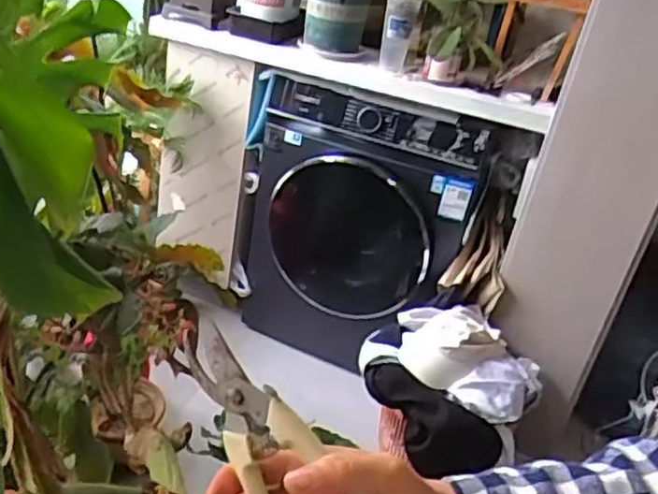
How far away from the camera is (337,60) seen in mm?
1786

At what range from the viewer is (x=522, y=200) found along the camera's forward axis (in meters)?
1.835

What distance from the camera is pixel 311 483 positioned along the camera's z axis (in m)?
0.362

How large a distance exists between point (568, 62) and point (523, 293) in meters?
0.582

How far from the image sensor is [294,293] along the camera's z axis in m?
2.103

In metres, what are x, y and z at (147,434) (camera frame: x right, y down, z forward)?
(-0.129, 0.133, 0.489)

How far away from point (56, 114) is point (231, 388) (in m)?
0.194

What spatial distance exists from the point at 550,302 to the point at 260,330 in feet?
2.827

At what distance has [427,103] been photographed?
173.5 centimetres

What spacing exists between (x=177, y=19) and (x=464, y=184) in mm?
886

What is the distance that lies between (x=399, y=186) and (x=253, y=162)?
419mm

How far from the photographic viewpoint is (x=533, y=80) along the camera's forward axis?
1758 mm

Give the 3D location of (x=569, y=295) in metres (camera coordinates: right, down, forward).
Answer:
(0.635, 0.127, 1.963)

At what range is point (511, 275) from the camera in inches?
73.08

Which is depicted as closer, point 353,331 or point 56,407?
point 56,407

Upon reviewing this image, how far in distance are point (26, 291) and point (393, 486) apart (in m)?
0.213

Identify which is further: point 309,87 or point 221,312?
point 221,312

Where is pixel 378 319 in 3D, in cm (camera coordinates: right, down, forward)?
(13.6, 20.7, 204.2)

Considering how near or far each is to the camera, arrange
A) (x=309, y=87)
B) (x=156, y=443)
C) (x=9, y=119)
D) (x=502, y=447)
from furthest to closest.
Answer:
(x=309, y=87) → (x=502, y=447) → (x=156, y=443) → (x=9, y=119)

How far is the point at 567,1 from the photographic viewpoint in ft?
5.273

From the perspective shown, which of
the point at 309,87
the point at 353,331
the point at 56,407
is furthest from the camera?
the point at 353,331

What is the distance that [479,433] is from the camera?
1.567m

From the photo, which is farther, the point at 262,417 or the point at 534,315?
the point at 534,315
